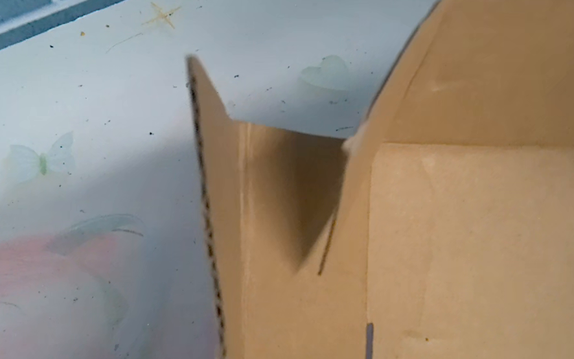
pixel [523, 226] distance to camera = 163 millimeters
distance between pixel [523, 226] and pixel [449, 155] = 36 millimeters
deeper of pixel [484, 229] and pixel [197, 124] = pixel [484, 229]
